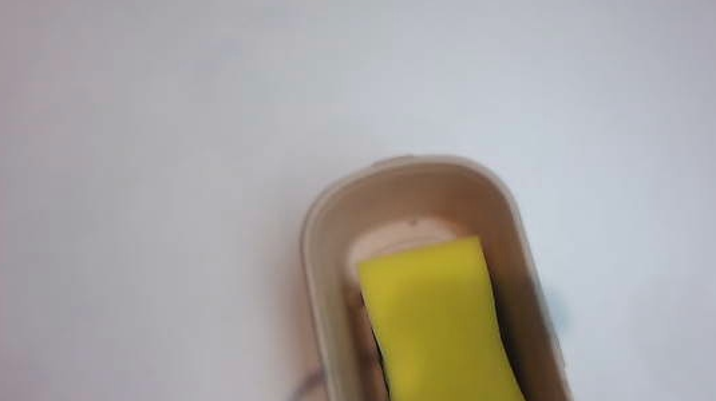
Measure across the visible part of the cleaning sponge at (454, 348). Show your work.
True size ≈ 6.0 cm
Endpoints: (384, 365), (500, 338)
Size in the image = √((500 − 384)² + (365 − 338)²) = 119 px
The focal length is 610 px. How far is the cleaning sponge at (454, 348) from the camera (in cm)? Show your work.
Distance from the camera = focal length × true size / size in the image = 610 × 6.0 / 119 = 30.8 cm
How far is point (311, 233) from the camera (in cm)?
31.5
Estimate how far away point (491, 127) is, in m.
0.380
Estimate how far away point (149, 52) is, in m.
0.420
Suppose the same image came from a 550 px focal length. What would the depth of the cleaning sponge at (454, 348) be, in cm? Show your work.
Distance from the camera = focal length × true size / size in the image = 550 × 6.0 / 119 = 27.7 cm
